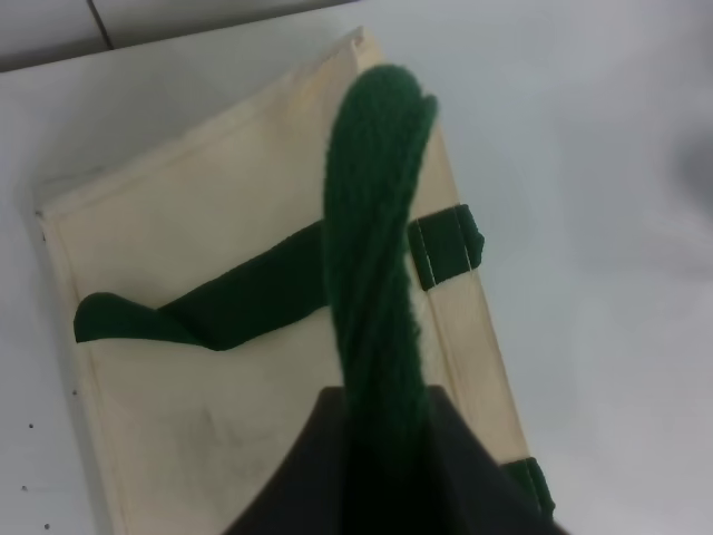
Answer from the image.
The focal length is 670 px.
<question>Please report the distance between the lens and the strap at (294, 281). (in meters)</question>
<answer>I'd say 0.39 metres.</answer>
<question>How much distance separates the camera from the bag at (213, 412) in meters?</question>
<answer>It's about 0.40 metres away.</answer>
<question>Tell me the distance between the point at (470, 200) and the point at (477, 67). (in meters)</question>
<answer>Estimated: 0.09 metres.</answer>
